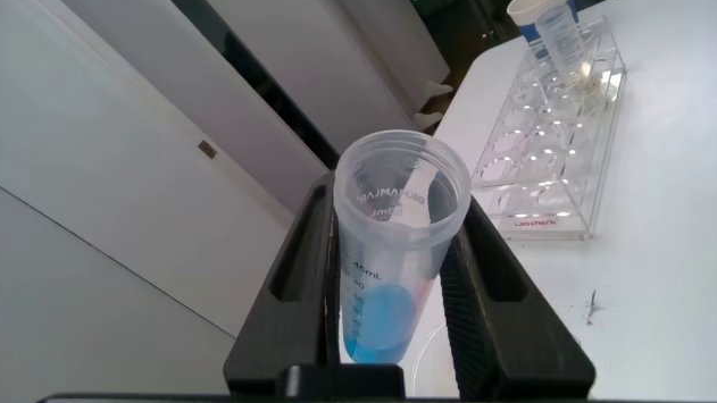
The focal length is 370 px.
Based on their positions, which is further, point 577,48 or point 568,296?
point 577,48

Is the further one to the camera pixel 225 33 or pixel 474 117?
pixel 225 33

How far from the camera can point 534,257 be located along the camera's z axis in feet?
1.071

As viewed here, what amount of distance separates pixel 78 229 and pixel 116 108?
1.114 feet

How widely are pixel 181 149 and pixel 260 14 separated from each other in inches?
33.54

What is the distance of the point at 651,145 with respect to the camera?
328mm

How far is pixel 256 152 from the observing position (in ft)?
3.650

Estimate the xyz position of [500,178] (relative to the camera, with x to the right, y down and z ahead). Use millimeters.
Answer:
(121, -19, 316)

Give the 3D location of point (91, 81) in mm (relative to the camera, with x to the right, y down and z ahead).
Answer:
(-561, -253, 751)

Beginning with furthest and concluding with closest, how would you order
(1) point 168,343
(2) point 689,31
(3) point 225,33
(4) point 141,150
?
(3) point 225,33 → (1) point 168,343 → (4) point 141,150 → (2) point 689,31

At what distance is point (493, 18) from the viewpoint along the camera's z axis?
1.179 m

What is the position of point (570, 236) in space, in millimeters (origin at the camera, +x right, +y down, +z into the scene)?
(180, 30, 314)

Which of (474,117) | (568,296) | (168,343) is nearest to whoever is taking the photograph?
(568,296)

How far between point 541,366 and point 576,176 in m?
0.339

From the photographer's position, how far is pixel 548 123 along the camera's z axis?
33.8cm

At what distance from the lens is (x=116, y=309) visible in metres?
0.939

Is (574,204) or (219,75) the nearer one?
(574,204)

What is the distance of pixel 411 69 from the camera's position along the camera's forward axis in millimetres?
2176

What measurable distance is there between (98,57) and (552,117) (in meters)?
0.849

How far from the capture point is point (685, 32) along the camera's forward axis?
39.8 cm

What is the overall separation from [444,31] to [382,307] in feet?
10.406

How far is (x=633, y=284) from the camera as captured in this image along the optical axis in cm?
26.3

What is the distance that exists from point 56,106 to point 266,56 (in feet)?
2.748
